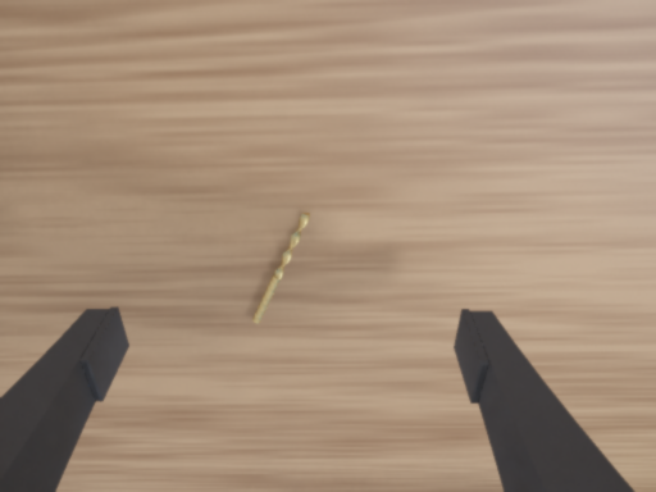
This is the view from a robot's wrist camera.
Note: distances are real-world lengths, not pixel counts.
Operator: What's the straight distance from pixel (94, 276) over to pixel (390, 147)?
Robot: Close to 5.0in.
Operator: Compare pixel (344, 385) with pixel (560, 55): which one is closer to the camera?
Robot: Pixel (560, 55), by the look of it.
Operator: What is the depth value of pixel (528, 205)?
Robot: Estimated at 6.8in.
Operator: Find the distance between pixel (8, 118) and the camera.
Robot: About 6.3in from the camera.
